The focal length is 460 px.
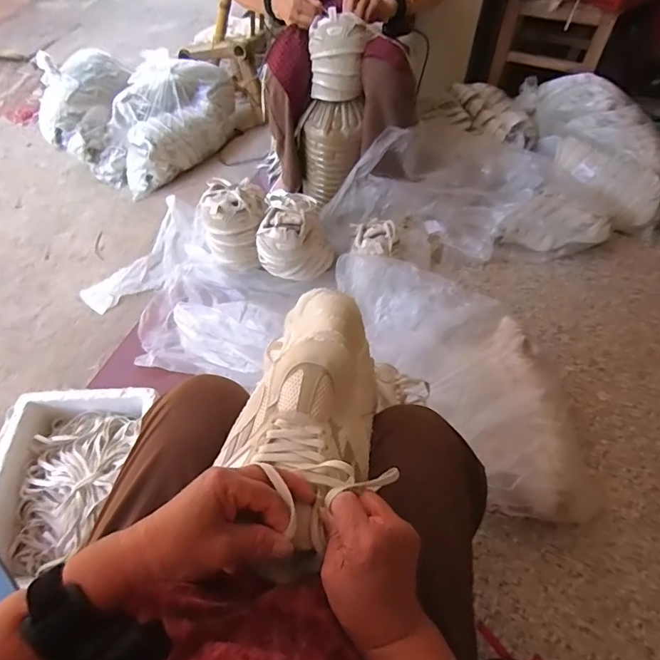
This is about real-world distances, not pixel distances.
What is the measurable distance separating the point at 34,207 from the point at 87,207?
0.205 meters

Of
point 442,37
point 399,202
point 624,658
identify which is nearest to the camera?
point 624,658

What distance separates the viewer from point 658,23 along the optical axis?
1.580 m

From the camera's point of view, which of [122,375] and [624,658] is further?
[122,375]

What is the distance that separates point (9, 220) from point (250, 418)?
152.7 cm

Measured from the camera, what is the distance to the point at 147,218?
4.785 feet

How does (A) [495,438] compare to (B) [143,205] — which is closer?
(A) [495,438]

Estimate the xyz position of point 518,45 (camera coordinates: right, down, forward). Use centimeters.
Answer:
(62.7, -94.6, 153.1)

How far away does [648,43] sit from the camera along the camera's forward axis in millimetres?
1655

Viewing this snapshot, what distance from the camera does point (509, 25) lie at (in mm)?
1389

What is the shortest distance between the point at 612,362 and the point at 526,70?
3.305 feet

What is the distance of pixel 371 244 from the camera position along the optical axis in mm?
1054

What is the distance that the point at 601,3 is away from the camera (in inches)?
50.13

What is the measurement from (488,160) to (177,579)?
4.256 ft

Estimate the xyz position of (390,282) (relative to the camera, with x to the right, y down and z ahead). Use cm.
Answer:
(13.6, -10.7, 103.7)

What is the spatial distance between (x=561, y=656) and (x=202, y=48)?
188.9 centimetres

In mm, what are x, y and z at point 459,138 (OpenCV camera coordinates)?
(360, -532, 1279)

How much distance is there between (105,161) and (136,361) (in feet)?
2.755

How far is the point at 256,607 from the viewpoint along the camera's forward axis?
34.6 cm

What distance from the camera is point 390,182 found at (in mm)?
1159

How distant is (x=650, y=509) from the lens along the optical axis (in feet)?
2.869

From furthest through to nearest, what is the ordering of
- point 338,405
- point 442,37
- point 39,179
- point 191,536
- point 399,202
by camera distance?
point 39,179
point 442,37
point 399,202
point 338,405
point 191,536

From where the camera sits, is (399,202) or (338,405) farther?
(399,202)
